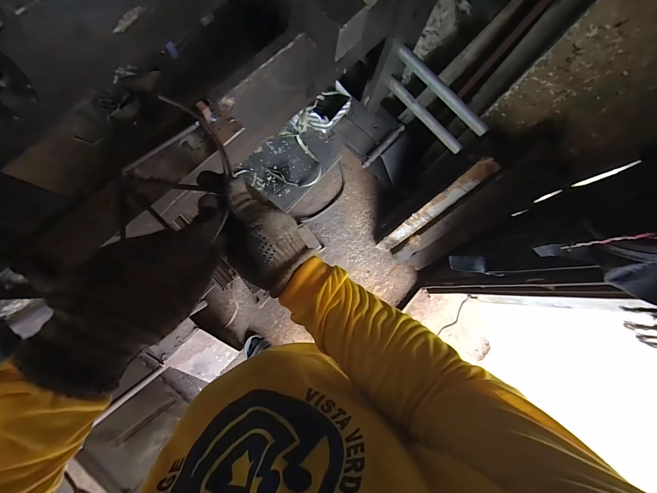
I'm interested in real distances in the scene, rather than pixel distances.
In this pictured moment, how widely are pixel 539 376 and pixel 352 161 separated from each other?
3.751 feet

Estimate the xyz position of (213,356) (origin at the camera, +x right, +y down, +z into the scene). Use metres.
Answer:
(-0.416, 0.399, 1.077)

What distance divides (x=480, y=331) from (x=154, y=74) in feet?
6.094

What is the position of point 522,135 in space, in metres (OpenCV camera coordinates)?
(0.505, -0.288, 0.772)

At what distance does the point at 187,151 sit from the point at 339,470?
34.5cm

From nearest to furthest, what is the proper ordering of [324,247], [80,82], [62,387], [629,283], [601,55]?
[62,387]
[629,283]
[80,82]
[601,55]
[324,247]

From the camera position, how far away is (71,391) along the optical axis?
210mm

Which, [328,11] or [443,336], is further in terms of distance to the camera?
[443,336]

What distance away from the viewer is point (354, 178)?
54.01 inches

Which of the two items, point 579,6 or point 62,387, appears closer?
point 62,387

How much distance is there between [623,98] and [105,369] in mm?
923

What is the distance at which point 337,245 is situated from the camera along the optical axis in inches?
52.10

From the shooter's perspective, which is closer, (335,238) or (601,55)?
(601,55)

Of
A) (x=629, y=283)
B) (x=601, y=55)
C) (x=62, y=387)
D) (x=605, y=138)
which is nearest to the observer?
(x=62, y=387)

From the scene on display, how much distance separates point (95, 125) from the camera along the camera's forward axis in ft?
4.013

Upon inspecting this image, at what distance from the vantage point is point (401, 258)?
129.6 cm

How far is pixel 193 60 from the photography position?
1.374 meters

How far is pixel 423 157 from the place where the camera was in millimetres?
1207

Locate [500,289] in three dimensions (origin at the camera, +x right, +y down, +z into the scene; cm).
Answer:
(44.9, 11.3, 77.6)

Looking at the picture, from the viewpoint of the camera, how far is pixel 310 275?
320 mm

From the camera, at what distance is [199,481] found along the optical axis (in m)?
0.228

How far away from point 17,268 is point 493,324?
1.527 m

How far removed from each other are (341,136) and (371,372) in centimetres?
83.3
